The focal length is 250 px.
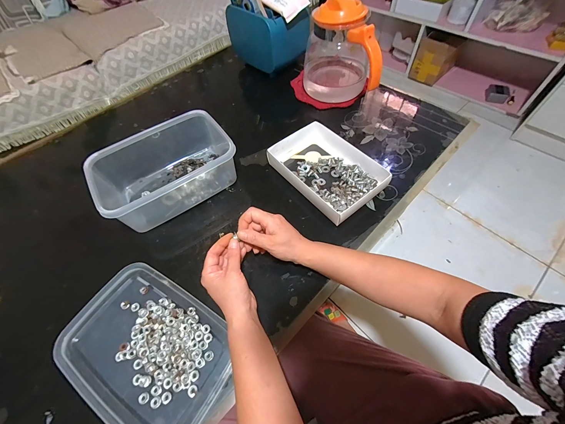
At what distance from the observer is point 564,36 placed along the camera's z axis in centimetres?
107.4

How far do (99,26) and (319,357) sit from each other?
1.496m

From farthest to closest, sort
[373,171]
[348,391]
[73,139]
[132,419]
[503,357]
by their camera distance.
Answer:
[73,139] → [373,171] → [348,391] → [132,419] → [503,357]

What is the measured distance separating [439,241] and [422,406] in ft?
2.253

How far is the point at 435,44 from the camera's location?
4.067 ft

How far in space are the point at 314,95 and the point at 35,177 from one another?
1971 millimetres

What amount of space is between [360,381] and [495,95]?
1567 mm

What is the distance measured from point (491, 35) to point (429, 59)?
0.251m

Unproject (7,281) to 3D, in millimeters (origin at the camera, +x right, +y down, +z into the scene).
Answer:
(-479, 121, 433)

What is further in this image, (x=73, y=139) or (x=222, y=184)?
(x=73, y=139)

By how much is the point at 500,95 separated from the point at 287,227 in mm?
1530

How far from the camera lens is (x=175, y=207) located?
0.477m

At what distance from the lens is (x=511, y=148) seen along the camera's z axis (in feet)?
3.747

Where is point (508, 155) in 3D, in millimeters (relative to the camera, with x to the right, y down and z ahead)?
(1013, -255, 1118)

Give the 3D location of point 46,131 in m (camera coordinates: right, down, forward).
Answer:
(-0.894, -0.306, 0.943)

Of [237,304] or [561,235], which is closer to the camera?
[237,304]

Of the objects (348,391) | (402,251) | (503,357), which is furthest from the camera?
(402,251)

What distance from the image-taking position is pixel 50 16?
116.3 centimetres

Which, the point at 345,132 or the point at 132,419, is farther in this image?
the point at 345,132

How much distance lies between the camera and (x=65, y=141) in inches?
65.92

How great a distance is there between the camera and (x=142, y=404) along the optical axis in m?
0.318

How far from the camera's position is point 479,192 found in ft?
3.424

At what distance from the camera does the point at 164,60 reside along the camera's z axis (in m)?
1.072
